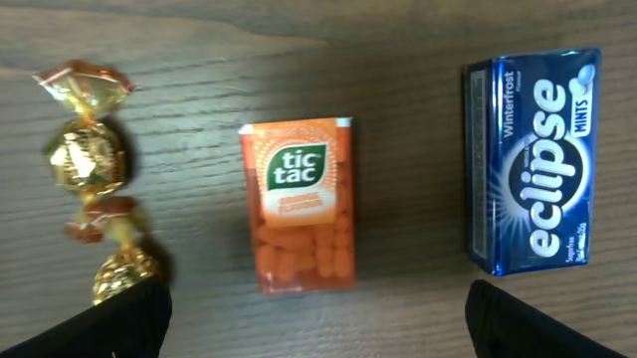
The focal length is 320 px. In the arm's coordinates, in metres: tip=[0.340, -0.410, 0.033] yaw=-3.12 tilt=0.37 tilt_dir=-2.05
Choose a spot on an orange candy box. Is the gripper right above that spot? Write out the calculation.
Orange candy box: at (298, 207)
Where the gripper would land: (305, 269)
Offset right in the picture ≈ -0.004 m
Offset up in the picture ≈ 0.023 m
Picture right, in the arm's axes = (cos(yaw), sin(yaw)) = (cos(-3.12), sin(-3.12)) = (-1.000, -0.022)
Picture up, in the arm's axes = (-sin(yaw), cos(yaw)) = (0.022, -1.000)
Move = offset right × picture right + offset up × picture up = -0.004 × (-1.000, -0.022) + 0.023 × (0.022, -1.000) = (0.005, -0.023) m
Target = tip + move = (0.340, -0.410) + (0.005, -0.023) = (0.345, -0.433) m
Distance to move = √(0.005² + (-0.023)²) = 0.024 m
Lined up (within 0.02 m)? 0.024 ≥ 0.02, so no
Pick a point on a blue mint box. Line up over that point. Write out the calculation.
Blue mint box: at (535, 159)
Where the gripper would land: (305, 269)
Offset right in the picture ≈ 0.078 m
Offset up in the picture ≈ 0.041 m
Picture right, in the arm's axes = (cos(yaw), sin(yaw)) = (cos(-3.12), sin(-3.12)) = (-1.000, -0.022)
Picture up, in the arm's axes = (-sin(yaw), cos(yaw)) = (0.022, -1.000)
Move = offset right × picture right + offset up × picture up = 0.078 × (-1.000, -0.022) + 0.041 × (0.022, -1.000) = (-0.077, -0.043) m
Target = tip + move = (0.340, -0.410) + (-0.077, -0.043) = (0.263, -0.453) m
Distance to move = √((-0.077)² + (-0.043)²) = 0.088 m
Lined up before moving (within 0.02 m)? 0.088 ≥ 0.02, so no
